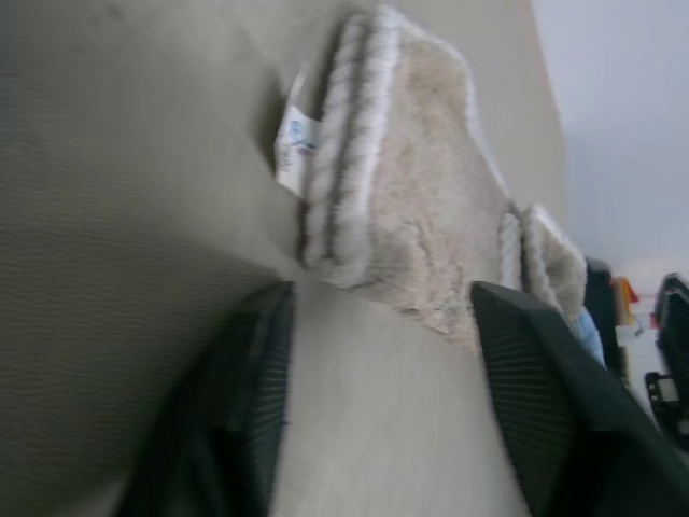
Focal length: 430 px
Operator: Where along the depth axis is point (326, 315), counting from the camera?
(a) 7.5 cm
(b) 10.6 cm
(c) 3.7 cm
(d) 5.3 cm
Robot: b
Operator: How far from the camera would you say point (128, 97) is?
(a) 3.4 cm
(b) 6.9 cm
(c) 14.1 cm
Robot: b
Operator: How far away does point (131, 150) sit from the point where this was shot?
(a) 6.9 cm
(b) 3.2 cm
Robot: a
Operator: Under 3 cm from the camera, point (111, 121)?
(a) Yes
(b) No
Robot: b
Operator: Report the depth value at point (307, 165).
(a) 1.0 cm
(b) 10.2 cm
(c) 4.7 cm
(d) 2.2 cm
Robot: b
